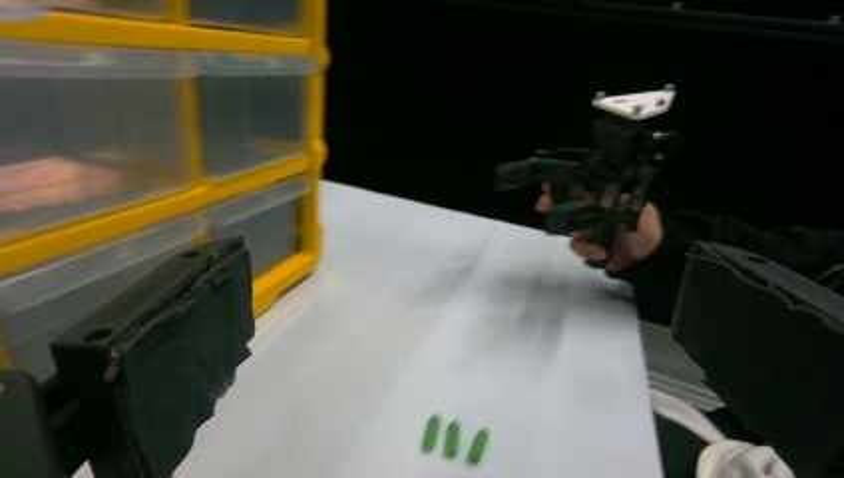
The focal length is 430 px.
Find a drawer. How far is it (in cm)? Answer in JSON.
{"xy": [92, 124], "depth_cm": 21.2}
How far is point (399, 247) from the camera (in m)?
0.514
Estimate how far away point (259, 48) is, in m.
0.298
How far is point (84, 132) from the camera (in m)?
0.209
